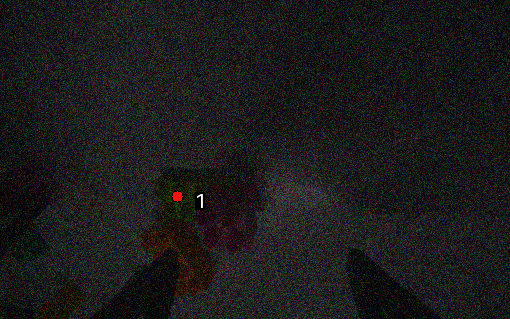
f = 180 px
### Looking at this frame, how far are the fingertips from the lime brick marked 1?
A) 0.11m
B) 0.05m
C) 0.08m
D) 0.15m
C

